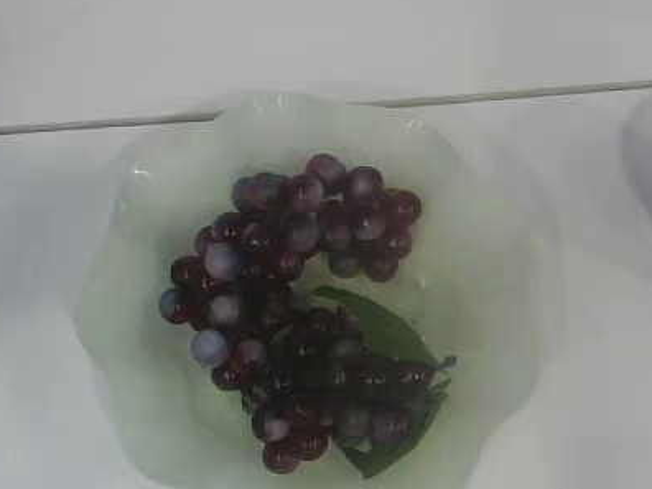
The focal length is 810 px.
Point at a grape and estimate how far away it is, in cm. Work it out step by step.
Location: (321, 165)
Edges: (313, 157), (342, 186)
Size in the image = √((342 - 313)² + (186 - 157)²) = 41 px
Physical size ≈ 1.9 cm
Depth = focal length · physical size / size in the image = 810 · 1.9 / 41 = 37.5 cm
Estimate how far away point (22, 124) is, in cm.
44.4
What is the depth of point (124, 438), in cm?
36.7
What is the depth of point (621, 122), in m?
0.473
